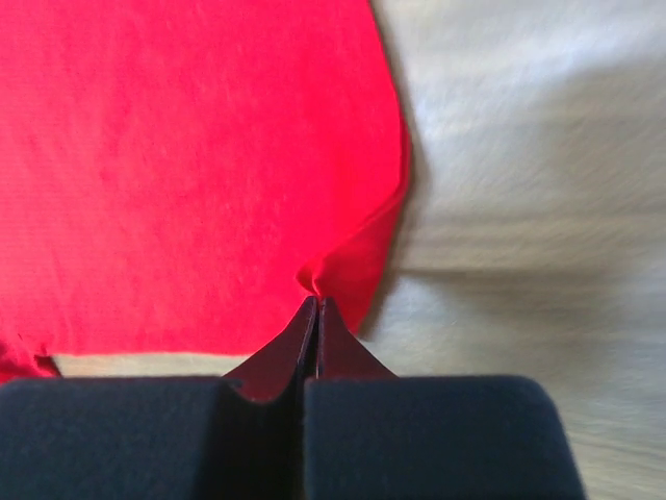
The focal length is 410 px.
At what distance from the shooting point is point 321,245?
0.182 m

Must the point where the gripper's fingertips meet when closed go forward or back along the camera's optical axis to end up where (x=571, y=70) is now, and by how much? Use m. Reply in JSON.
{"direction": "back", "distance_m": 0.028}

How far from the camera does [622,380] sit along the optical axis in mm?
137

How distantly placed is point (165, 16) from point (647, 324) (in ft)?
0.763

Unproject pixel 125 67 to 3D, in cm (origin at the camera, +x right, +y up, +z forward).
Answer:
(-11.0, 9.7, 21.2)

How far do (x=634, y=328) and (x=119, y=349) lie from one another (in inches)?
12.01

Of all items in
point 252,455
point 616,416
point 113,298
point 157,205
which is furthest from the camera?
point 113,298

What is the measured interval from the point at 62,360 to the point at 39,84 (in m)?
0.224

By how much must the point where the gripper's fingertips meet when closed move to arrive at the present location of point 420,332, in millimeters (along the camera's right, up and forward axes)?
(41, -14, 21)

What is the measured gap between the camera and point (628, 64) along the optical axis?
0.376ft

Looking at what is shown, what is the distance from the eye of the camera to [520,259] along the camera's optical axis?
0.469 ft

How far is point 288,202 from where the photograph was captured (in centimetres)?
18.5

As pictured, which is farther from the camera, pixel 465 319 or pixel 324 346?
pixel 465 319

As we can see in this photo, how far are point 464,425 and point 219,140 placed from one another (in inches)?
7.40

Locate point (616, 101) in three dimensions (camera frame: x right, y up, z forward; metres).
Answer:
(0.082, 0.044, 0.118)

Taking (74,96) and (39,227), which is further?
(39,227)

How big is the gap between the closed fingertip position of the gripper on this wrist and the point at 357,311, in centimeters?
3.3

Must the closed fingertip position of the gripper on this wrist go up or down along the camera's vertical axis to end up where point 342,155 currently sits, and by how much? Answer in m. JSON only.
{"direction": "up", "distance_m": 0.059}

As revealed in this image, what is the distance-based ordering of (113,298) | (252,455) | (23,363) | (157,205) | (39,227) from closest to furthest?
1. (252,455)
2. (157,205)
3. (113,298)
4. (39,227)
5. (23,363)

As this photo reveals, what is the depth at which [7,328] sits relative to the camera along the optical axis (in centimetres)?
36.6

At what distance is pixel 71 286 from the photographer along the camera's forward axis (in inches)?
11.85

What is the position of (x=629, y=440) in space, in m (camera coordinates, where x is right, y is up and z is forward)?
(0.102, -0.066, 0.141)

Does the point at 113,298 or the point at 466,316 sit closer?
the point at 466,316

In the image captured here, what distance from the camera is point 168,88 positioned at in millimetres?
201

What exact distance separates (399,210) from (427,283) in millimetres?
31

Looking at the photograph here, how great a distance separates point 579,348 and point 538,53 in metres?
0.099

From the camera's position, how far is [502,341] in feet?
0.505
